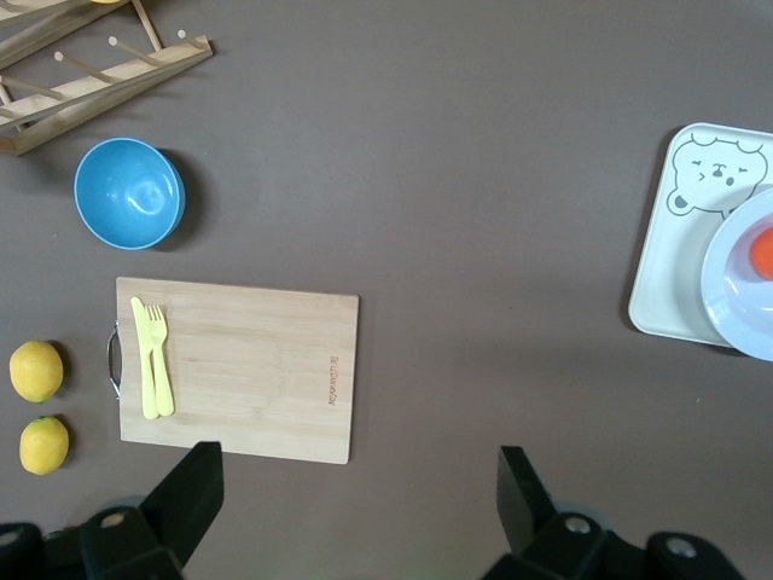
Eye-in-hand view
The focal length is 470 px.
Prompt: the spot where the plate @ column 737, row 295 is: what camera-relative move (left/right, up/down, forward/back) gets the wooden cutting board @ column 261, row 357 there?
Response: Right: 62 cm, up: 8 cm, back: 4 cm.

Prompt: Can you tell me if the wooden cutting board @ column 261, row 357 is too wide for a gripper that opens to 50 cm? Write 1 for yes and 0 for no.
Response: 0

